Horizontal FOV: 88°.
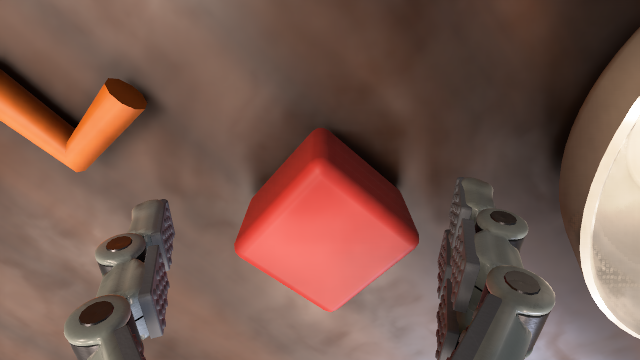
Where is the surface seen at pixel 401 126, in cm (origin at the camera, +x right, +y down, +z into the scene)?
(3.4, -2.3, 14.0)

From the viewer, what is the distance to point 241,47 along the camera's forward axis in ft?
0.41

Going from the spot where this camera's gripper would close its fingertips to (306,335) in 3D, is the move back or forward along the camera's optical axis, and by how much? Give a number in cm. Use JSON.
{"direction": "forward", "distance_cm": 5.5}

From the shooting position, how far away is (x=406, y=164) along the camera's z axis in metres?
0.15

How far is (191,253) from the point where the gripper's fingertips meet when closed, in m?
0.07

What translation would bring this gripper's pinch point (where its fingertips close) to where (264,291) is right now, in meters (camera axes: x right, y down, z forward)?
(-0.026, 0.045, 0.039)

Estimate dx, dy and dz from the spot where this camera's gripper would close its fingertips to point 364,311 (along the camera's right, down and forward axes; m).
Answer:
(0.030, 0.058, 0.046)

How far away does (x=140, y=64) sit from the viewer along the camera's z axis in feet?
0.42

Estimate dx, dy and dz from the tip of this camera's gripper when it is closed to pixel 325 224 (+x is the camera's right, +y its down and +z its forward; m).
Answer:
(0.006, -0.002, -0.030)

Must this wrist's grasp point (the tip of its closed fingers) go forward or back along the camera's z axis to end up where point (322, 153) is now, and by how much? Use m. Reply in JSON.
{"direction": "back", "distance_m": 0.033}

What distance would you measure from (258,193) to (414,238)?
0.223ft

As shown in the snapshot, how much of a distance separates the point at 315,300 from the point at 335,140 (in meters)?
0.06

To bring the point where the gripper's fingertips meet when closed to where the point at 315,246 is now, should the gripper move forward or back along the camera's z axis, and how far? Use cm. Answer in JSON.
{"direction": "back", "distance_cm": 2.6}

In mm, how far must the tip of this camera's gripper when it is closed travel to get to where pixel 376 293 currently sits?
70

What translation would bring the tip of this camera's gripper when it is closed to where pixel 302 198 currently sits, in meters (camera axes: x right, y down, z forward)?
(-0.001, -0.011, -0.035)

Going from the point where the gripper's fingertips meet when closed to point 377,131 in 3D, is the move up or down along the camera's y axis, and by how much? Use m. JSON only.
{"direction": "up", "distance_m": 0.038}

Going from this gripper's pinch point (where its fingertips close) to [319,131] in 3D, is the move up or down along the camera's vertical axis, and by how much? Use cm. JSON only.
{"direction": "up", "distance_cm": 3.6}

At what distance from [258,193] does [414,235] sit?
0.222ft

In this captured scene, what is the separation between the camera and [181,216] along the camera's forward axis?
0.16m

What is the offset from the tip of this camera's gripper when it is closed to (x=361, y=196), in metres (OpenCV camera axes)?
(0.018, -0.012, -0.034)
